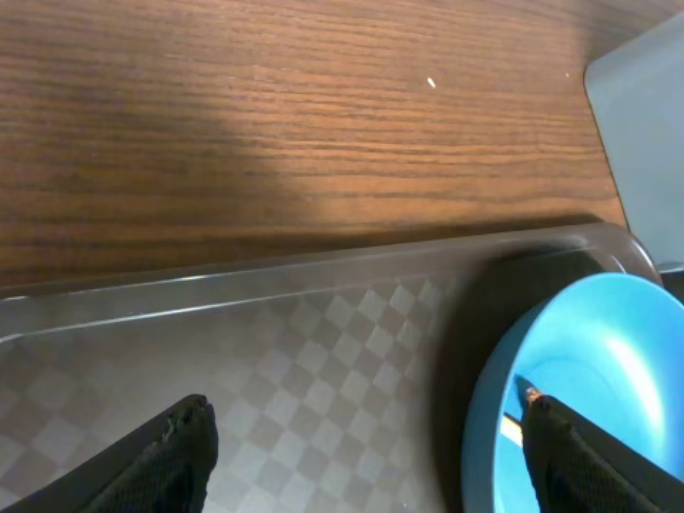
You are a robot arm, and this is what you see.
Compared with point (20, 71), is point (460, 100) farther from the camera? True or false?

true

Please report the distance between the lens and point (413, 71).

11.0 inches

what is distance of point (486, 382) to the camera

8.2 inches

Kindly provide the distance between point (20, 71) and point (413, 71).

7.8 inches

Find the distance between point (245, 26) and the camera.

9.4 inches

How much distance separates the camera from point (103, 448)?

6.7 inches

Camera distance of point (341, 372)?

8.4 inches

